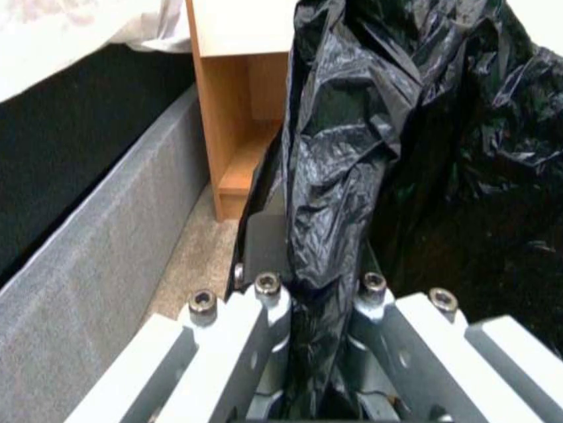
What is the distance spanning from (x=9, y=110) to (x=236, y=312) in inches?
15.23

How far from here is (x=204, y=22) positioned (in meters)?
0.553

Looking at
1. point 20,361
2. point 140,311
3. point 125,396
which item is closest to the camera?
point 125,396

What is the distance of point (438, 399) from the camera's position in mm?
69

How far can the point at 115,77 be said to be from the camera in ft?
1.641

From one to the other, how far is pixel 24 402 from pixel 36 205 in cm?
16.6

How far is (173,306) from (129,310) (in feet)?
0.278

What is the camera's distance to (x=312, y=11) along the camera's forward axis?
115 millimetres

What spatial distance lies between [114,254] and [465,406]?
0.503 metres

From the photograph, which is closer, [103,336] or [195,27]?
[103,336]

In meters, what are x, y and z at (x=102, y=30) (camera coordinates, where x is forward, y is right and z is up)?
(0.379, -0.218, 0.165)

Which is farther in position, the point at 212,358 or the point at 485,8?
the point at 485,8

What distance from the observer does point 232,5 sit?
1.753 ft

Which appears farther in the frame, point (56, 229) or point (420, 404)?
point (56, 229)

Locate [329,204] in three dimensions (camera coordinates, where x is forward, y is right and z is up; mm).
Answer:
(99, 14, 2)

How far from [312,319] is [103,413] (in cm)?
5.5

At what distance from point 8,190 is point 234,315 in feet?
1.262

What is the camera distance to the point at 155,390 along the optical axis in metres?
0.070

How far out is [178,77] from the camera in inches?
27.92

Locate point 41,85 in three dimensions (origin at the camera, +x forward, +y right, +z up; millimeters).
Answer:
(366, -284, 111)

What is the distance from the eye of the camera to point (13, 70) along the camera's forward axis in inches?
11.06

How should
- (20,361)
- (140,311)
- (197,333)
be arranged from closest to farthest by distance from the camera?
(197,333), (20,361), (140,311)

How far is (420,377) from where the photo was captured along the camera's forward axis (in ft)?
0.248
